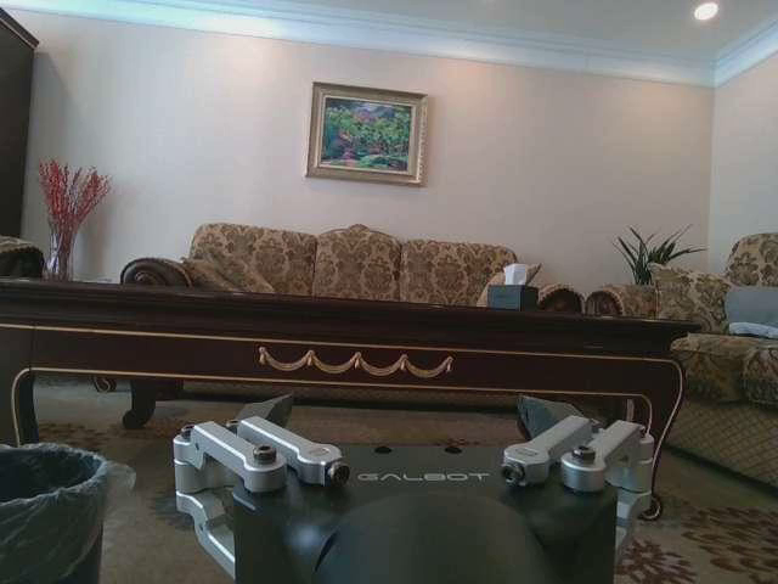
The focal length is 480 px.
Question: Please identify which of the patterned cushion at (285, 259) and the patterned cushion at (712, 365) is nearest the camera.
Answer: patterned cushion at (712, 365)

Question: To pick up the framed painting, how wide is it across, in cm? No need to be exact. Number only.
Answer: 78

